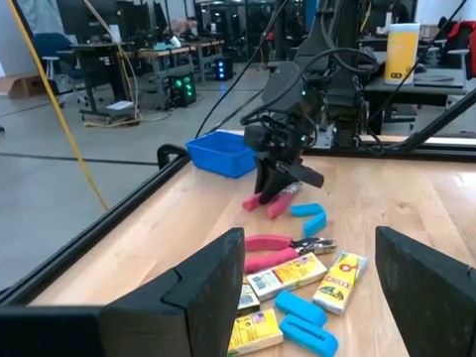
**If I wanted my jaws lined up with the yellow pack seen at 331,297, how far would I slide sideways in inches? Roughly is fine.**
right by 2

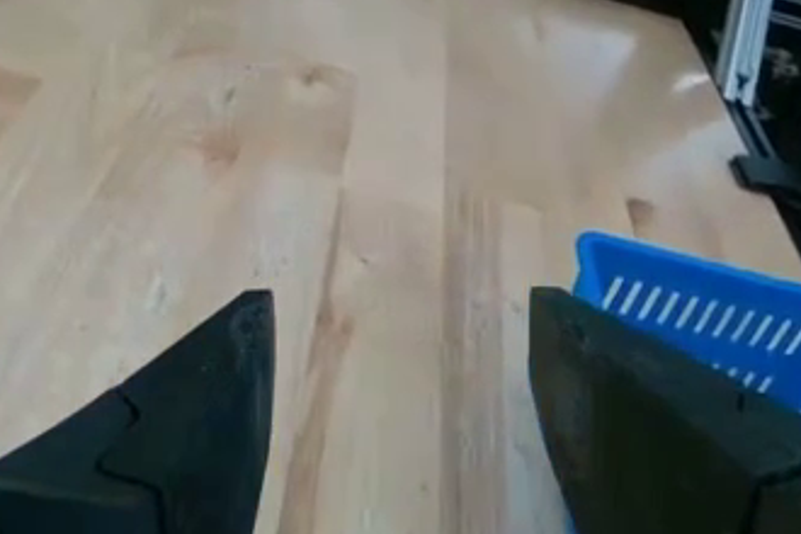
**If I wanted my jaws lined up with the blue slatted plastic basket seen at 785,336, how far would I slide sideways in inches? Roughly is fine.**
right by 6

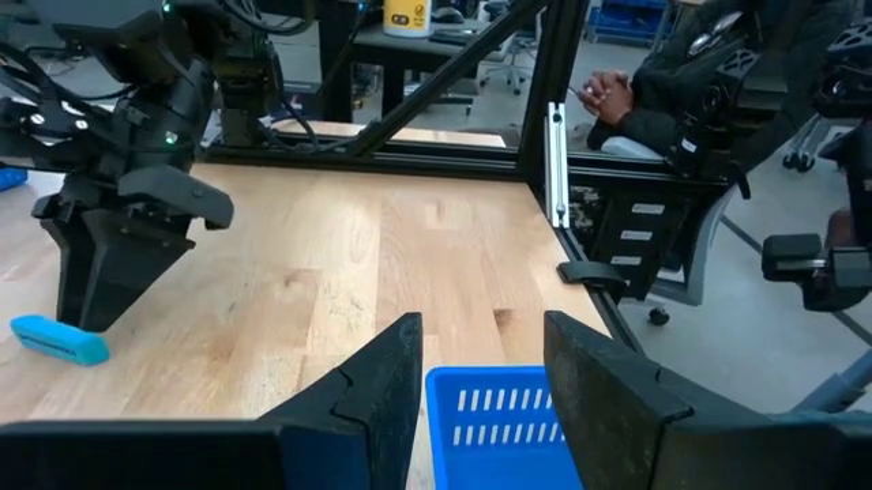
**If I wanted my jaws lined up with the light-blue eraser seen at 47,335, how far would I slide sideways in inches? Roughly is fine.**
left by 9

